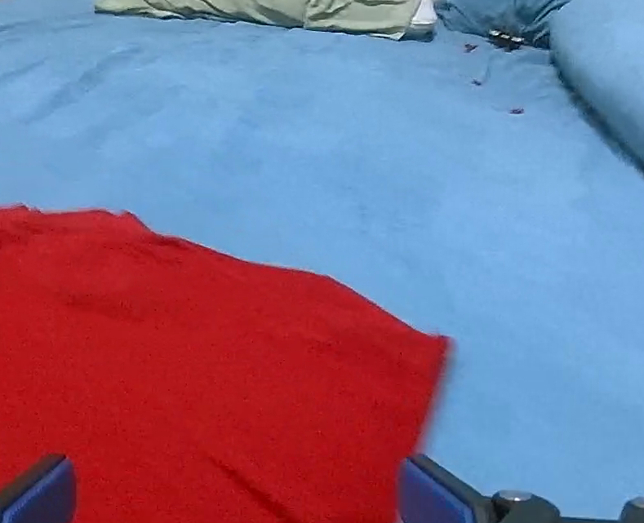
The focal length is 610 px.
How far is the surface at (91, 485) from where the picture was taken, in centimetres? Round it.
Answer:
19 cm.
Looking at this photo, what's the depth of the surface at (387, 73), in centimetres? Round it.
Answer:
Looks like 85 cm.
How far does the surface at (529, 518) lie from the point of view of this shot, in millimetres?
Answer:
It's roughly 85 mm from the lens.
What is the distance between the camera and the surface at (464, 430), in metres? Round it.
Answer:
Its depth is about 0.25 m.
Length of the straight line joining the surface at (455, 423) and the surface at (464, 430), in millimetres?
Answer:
5 mm or so.
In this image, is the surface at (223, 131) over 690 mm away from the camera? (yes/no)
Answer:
No.
